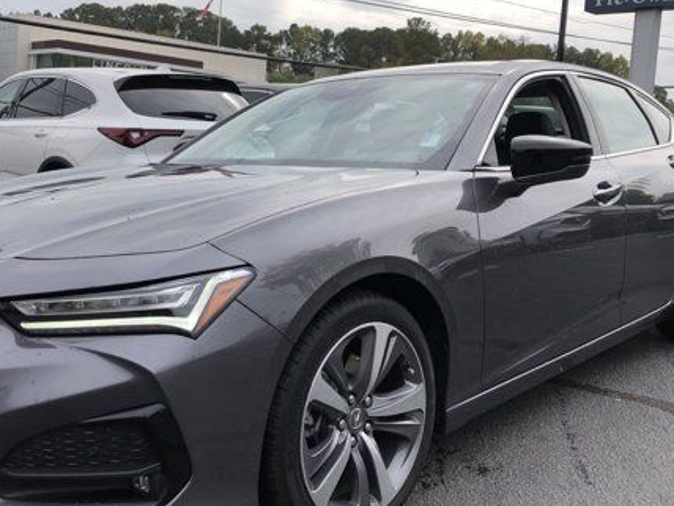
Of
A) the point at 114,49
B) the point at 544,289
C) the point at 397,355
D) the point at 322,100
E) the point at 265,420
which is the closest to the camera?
the point at 265,420

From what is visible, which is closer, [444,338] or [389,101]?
[444,338]

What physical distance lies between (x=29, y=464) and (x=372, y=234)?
3.66ft

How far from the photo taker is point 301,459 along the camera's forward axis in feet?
7.33

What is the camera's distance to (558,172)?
318 centimetres

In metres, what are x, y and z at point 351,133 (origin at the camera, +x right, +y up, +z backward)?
(0.06, 0.49, -3.40)

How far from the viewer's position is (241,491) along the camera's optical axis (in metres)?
2.10

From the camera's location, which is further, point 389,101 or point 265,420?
point 389,101

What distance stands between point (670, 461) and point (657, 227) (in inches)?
47.6

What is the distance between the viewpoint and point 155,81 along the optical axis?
24.4 ft

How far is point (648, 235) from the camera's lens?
3947 mm

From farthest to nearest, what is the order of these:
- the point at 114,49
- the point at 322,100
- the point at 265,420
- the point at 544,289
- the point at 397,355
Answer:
the point at 114,49 → the point at 322,100 → the point at 544,289 → the point at 397,355 → the point at 265,420

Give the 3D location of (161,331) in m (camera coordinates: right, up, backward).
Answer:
(-0.42, -0.19, -1.95)

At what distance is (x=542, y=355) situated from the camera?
3232 mm

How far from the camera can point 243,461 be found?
209cm

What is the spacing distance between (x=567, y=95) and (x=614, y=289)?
90cm

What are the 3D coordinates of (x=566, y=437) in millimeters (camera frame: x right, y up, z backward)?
(927, -745, -3470)

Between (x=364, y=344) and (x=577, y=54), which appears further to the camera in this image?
(x=577, y=54)

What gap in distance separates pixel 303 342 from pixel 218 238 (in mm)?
360

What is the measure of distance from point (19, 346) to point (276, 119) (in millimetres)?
2146

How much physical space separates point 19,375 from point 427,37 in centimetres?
7577

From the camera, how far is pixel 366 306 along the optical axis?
2394mm

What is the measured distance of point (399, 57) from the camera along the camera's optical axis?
69.5 metres
